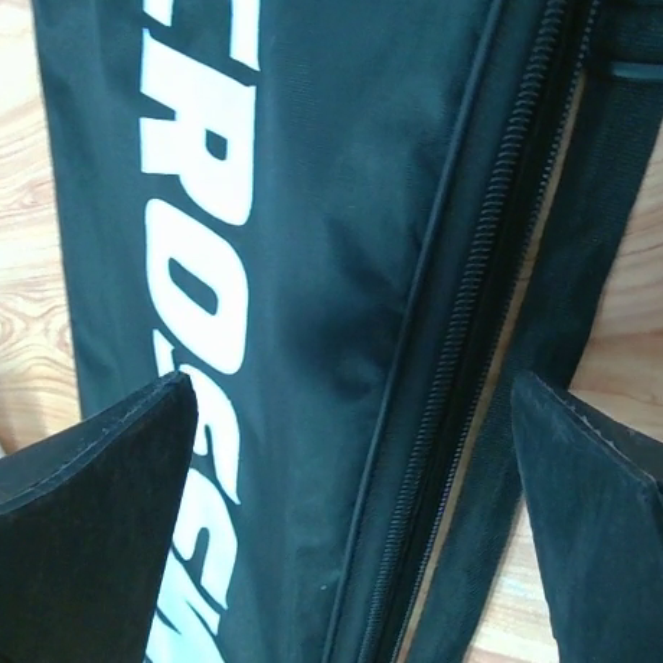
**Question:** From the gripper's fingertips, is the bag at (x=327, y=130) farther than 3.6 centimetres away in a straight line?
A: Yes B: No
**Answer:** A

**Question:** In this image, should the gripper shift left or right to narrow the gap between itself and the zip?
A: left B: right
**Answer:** B

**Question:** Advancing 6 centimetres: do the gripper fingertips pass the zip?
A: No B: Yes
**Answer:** B

